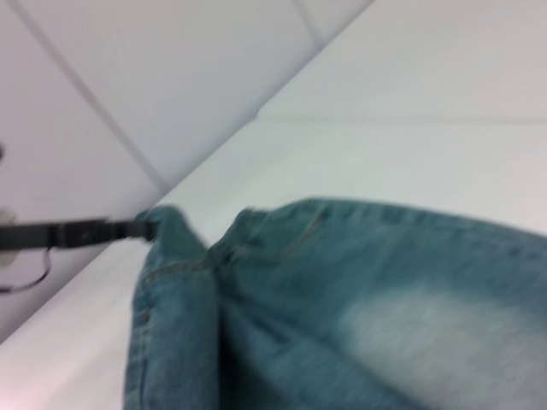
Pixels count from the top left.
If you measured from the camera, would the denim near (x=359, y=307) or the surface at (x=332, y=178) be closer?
denim near (x=359, y=307)
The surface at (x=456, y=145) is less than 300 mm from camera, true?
No.
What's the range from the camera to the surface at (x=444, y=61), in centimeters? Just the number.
67.2
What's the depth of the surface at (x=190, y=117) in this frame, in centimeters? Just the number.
90.5
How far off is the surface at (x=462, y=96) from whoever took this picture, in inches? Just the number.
22.8
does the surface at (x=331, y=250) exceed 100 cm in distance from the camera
No.
